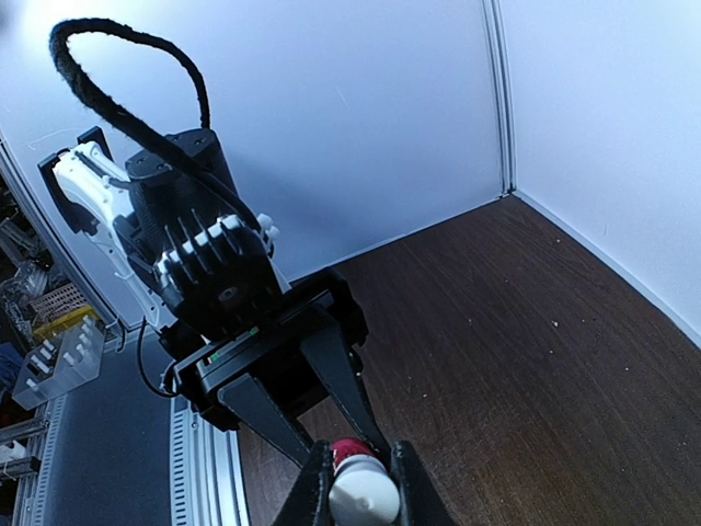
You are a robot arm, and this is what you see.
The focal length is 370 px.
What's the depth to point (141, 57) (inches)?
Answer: 19.7 inches
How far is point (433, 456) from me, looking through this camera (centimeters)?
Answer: 42.3 centimeters
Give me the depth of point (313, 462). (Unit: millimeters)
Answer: 76 millimeters
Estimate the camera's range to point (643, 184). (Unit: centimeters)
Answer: 47.0 centimeters
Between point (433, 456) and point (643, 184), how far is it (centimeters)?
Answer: 52.8 centimeters
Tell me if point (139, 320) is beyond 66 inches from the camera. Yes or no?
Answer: no
